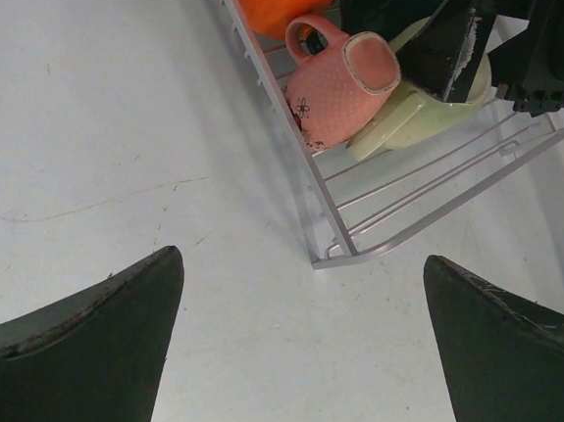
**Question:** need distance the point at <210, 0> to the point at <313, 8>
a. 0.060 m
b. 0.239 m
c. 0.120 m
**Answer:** c

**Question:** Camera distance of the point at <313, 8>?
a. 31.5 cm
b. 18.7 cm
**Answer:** a

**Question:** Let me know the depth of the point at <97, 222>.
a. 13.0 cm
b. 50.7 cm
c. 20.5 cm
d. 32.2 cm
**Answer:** d

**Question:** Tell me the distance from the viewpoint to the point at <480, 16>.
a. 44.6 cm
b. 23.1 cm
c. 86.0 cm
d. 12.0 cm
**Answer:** b

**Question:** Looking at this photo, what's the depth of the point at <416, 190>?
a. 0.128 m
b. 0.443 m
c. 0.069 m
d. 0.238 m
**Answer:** b

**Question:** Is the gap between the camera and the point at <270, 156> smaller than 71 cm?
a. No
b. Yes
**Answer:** b

